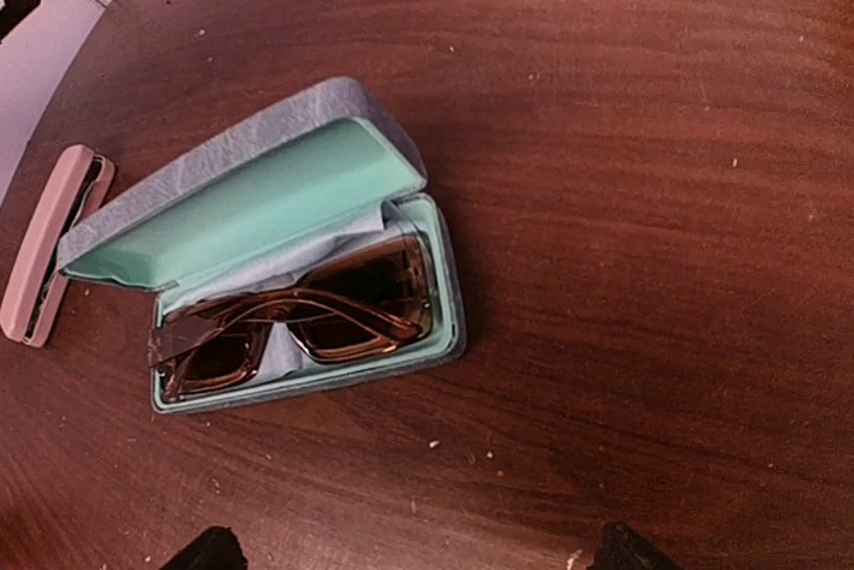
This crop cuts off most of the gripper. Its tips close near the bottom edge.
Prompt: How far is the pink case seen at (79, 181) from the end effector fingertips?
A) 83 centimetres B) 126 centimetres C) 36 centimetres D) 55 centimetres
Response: C

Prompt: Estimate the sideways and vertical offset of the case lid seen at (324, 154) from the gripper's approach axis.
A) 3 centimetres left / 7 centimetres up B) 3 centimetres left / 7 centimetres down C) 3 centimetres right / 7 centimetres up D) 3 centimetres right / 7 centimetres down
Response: A

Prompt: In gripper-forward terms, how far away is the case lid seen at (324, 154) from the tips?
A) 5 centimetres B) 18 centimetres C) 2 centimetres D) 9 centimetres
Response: D

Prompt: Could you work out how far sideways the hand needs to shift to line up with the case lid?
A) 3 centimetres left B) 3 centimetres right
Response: A

